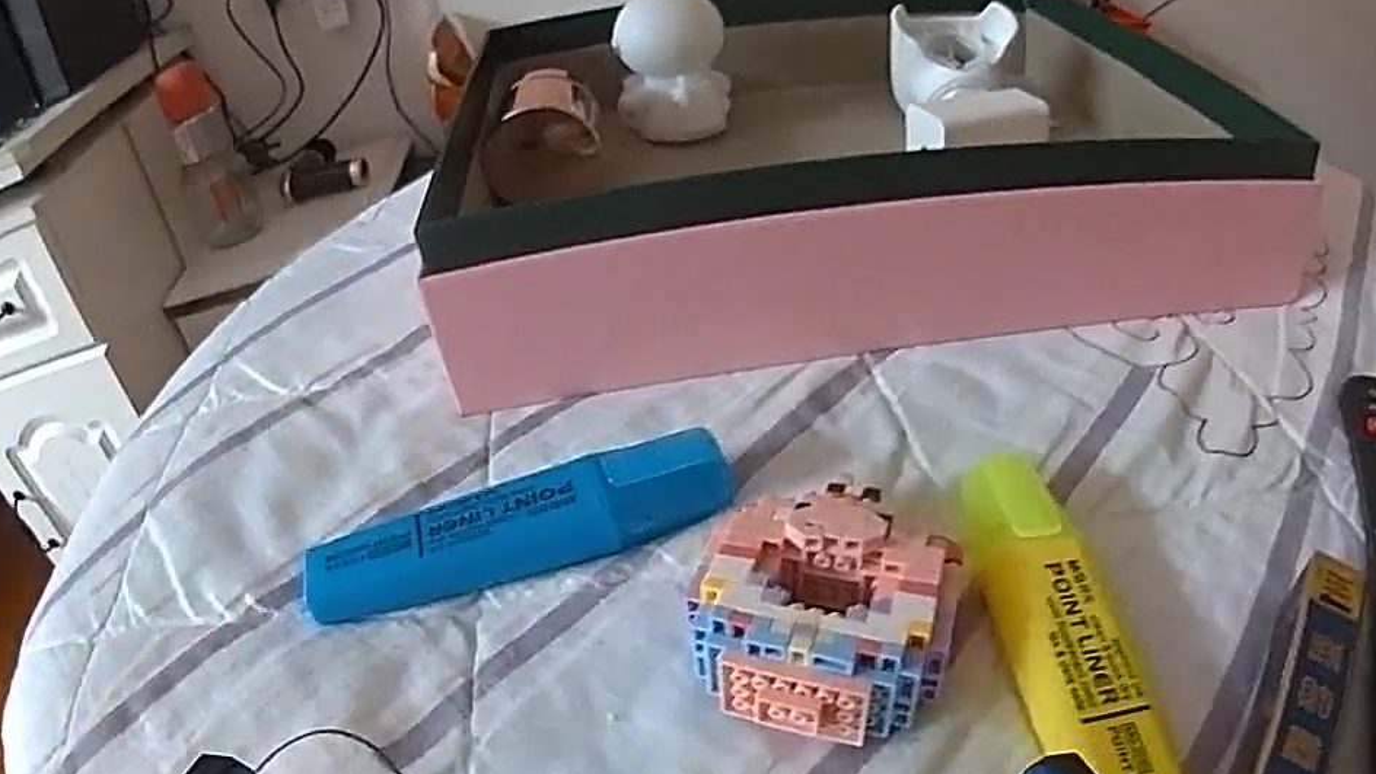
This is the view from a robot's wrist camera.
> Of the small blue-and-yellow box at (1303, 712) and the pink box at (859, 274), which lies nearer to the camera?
The small blue-and-yellow box.
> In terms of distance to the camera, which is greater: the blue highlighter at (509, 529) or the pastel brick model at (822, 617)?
The blue highlighter.
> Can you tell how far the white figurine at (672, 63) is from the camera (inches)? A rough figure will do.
14 in.
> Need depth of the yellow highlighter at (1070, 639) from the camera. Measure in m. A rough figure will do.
0.15 m.
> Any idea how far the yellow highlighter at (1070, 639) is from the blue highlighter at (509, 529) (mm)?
120 mm.
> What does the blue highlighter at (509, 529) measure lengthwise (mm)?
102 mm.
